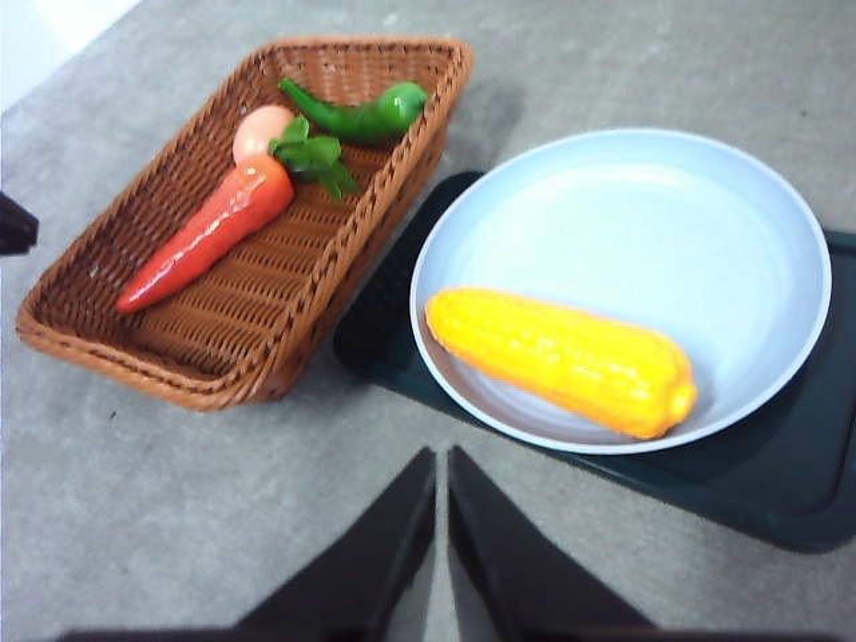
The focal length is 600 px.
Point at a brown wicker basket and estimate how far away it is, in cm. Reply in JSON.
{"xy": [201, 327], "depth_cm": 37.4}
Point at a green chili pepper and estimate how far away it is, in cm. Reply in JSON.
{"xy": [355, 115], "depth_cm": 41.0}
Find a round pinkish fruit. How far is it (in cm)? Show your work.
Position in the image: (261, 130)
Edges: (233, 160), (279, 106)
Size in pixels = sqrt((279 - 233)^2 + (160 - 106)^2) = 71 px
Actual size ≈ 5.1 cm
Depth = focal length * actual size / size in pixels = 600 * 5.1 / 71 = 43.1 cm
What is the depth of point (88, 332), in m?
0.365
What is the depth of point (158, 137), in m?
0.560
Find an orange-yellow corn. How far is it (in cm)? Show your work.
Position in the image: (559, 360)
Edges: (426, 319), (695, 399)
Size in pixels = sqrt((695 - 426)^2 + (399 - 319)^2) = 281 px
Actual size ≈ 12.9 cm
Depth = focal length * actual size / size in pixels = 600 * 12.9 / 281 = 27.5 cm
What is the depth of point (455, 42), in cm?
39.8
